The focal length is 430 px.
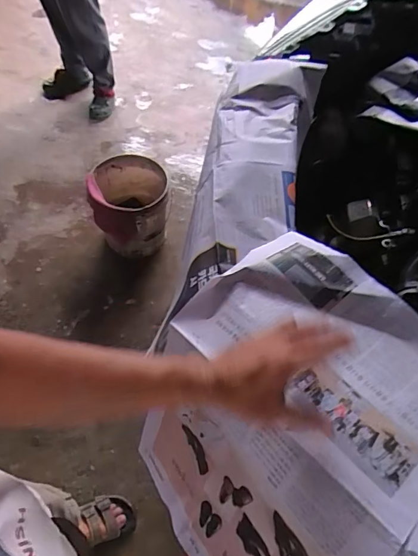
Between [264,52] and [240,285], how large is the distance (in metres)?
0.718

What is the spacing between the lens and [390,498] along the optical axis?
46.1 cm

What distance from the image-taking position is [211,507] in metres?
0.584

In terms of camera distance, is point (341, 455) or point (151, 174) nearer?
point (341, 455)

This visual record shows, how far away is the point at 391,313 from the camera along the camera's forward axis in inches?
24.14

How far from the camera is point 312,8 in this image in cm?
113.4

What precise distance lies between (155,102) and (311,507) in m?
2.209

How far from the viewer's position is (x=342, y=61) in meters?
1.093

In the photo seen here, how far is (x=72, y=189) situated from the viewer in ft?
6.078

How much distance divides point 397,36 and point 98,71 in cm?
148.4

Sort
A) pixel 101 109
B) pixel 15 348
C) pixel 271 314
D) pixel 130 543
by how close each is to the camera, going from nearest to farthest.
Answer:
1. pixel 15 348
2. pixel 271 314
3. pixel 130 543
4. pixel 101 109

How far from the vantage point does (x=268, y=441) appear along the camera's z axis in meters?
0.519

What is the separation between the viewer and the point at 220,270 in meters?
0.674

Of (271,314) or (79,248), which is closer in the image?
(271,314)

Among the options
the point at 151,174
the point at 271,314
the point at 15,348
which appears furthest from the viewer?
the point at 151,174

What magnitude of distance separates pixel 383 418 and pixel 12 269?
151.1 cm

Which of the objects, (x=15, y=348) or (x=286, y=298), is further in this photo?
(x=286, y=298)

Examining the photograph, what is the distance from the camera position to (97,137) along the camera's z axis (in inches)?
81.45

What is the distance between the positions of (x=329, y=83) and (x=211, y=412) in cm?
89.4

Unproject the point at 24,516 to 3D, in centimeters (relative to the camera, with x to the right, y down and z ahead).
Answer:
(-15.4, 19.9, 36.1)

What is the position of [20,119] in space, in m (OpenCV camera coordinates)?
(-0.916, -0.774, 2.079)

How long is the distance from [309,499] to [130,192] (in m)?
1.481

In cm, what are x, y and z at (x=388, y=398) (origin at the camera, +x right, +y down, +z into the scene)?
(23.0, 15.4, 54.5)
